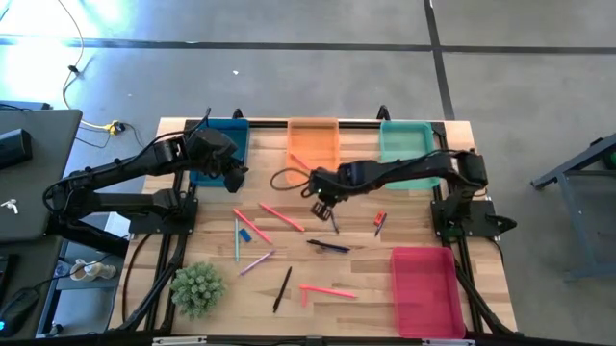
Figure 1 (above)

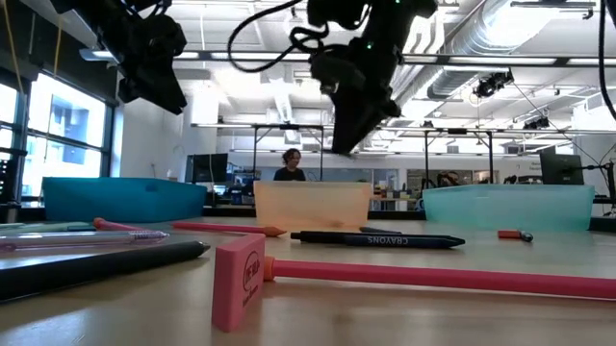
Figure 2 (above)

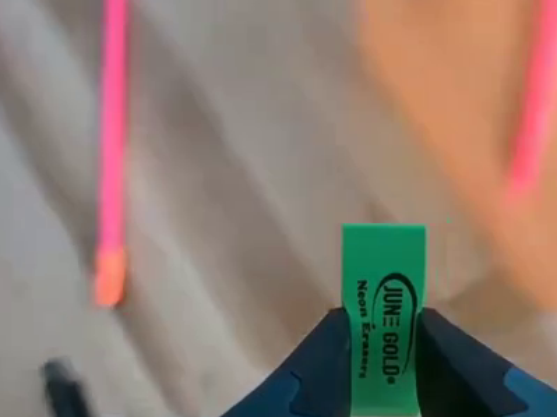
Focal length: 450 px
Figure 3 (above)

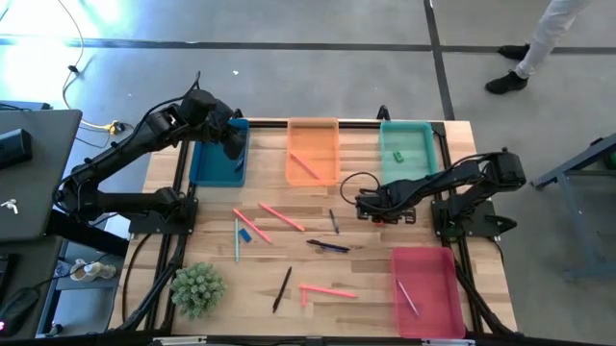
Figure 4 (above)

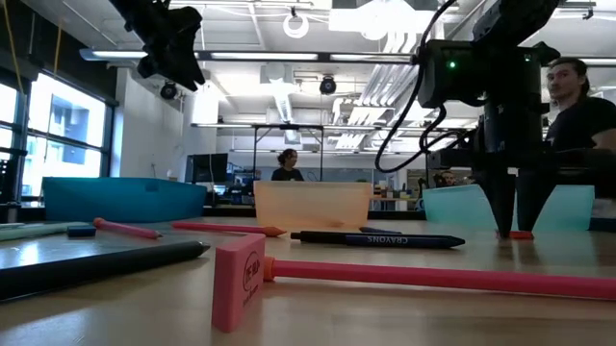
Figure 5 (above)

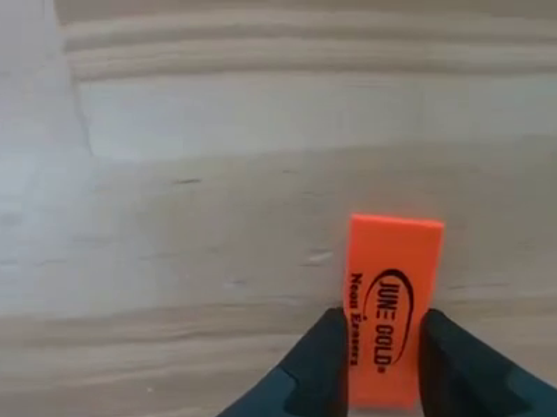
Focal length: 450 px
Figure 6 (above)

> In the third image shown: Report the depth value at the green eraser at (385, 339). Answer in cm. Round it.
10 cm
